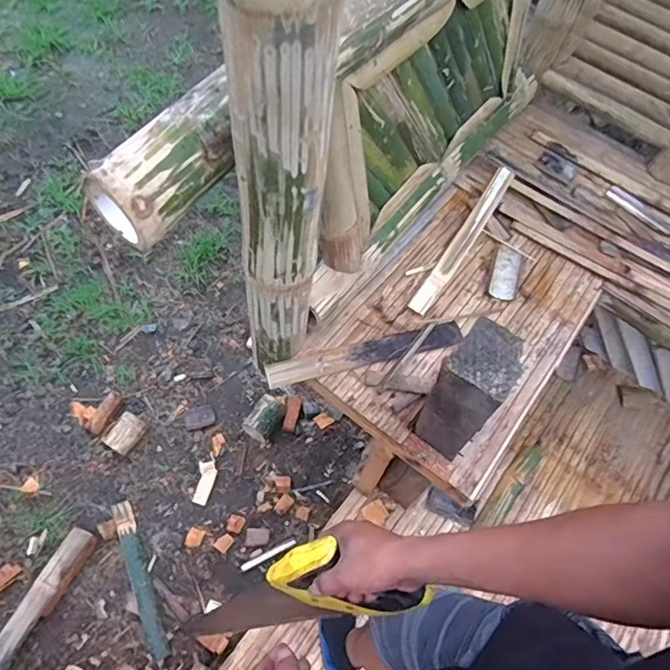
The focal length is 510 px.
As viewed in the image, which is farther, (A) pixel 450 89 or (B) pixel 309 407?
(B) pixel 309 407

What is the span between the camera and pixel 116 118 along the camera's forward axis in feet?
8.304

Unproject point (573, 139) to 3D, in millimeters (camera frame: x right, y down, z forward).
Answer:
(678, -556, 1442)

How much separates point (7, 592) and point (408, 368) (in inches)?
52.81

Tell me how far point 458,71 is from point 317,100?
711 mm

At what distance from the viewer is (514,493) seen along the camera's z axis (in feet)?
4.542

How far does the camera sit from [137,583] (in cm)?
147.6

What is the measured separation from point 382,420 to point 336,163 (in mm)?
470

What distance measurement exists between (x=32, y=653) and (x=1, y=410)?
0.757 meters

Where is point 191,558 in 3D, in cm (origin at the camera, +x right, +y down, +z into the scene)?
(-43.3, 67.3, 153.0)

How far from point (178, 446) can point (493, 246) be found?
117.5cm

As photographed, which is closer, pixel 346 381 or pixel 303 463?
pixel 346 381

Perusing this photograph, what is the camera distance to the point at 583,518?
1.294 ft

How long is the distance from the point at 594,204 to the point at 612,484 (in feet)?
2.572

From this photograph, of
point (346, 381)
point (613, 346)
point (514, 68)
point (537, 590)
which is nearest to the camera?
point (537, 590)

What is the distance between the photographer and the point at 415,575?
1.538 feet

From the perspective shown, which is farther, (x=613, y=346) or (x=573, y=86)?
(x=613, y=346)

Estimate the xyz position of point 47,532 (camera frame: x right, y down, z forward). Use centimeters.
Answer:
(-86.0, 59.3, 152.3)

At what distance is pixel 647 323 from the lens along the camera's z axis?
1174 mm

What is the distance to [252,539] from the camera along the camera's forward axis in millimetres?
1571

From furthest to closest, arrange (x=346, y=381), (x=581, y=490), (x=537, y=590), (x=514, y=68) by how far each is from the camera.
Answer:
(x=581, y=490) > (x=514, y=68) > (x=346, y=381) > (x=537, y=590)

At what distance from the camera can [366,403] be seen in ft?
3.213

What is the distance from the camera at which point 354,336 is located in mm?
1066
